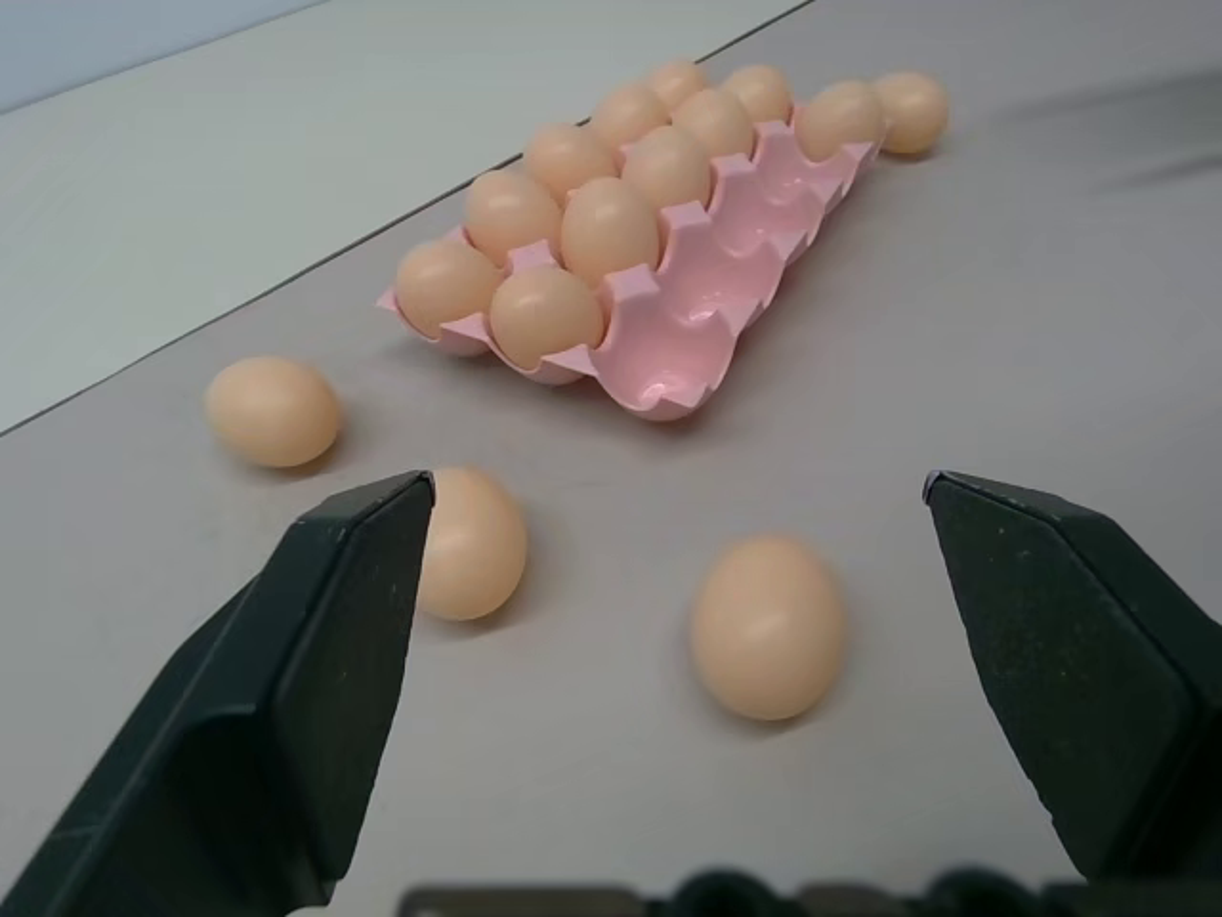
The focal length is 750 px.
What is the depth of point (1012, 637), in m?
0.084
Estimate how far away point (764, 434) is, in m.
0.256
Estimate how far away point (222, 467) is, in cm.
26.8
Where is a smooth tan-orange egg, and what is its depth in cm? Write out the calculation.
Position in the image: (608, 230)
Edges: (559, 244), (654, 214)
Size in the image = √((654 − 559)² + (244 − 214)²) = 100 px
True size ≈ 3.8 cm
Depth = focal length × true size ÷ size in the image = 750 × 3.8 ÷ 100 = 28.5 cm
